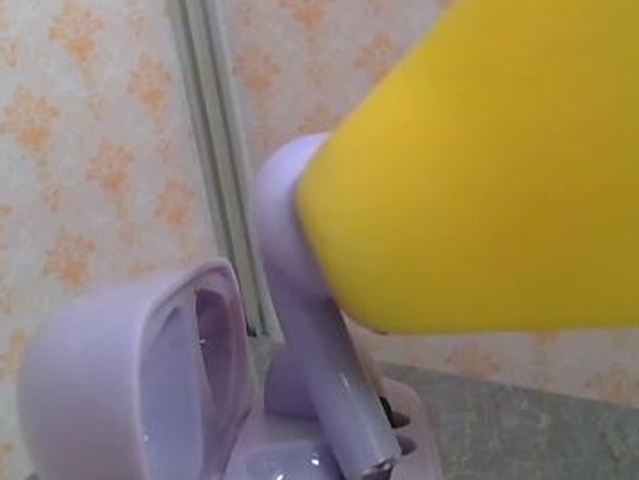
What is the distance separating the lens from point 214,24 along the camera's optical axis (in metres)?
0.718

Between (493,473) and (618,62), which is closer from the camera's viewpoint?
(618,62)

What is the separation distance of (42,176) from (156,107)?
0.150m

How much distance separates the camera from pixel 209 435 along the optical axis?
0.071 metres

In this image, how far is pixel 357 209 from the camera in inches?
2.19

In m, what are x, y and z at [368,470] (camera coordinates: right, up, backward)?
(0.004, -0.021, -0.064)

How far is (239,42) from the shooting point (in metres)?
0.722

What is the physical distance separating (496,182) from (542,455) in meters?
0.551

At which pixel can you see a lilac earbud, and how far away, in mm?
[330, 374], 65 mm

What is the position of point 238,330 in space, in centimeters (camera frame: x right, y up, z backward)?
(-1.0, -1.1, -8.9)

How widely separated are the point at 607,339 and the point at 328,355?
0.640 metres

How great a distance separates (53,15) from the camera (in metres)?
0.603

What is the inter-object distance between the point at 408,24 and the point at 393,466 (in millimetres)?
606

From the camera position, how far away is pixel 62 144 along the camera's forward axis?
62.1 centimetres

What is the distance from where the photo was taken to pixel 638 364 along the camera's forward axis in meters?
0.637

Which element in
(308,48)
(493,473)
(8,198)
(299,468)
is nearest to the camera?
(299,468)

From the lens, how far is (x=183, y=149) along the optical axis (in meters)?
0.750

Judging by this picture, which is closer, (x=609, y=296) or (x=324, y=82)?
(x=609, y=296)
